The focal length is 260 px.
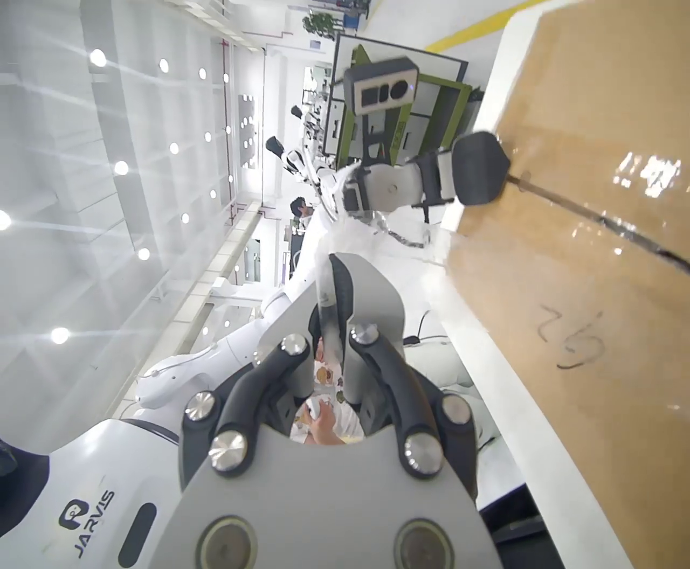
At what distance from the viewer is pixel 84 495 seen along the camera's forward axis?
0.910 feet

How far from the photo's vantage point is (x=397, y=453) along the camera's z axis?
5.8cm

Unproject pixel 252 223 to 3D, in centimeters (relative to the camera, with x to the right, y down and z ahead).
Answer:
(-212.6, -134.9, 670.3)

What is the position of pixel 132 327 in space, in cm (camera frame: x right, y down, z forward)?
(-381.2, 98.2, 475.2)

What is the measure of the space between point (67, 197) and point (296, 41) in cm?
541.9

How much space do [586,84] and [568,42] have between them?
3.9 centimetres

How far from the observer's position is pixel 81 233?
376.4cm

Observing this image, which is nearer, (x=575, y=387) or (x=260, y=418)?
(x=260, y=418)

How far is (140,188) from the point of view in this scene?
4.552 meters

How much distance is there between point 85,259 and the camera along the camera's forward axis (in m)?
3.873

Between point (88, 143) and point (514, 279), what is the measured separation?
558.2 cm

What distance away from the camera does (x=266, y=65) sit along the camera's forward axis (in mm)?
5695

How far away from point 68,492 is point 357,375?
1.502ft

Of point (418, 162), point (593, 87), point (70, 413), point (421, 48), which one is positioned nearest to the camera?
point (593, 87)

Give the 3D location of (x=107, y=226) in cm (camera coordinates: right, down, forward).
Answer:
(-379.4, -82.9, 416.1)

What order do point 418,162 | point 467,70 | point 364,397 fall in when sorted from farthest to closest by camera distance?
point 467,70 > point 418,162 > point 364,397

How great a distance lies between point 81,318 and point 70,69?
3642 millimetres

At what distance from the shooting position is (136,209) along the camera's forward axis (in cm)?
455.6

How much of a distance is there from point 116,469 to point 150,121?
5.943m

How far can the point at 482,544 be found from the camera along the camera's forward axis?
4.3 centimetres

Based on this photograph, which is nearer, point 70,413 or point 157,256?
point 70,413

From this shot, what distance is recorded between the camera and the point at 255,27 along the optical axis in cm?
536.2
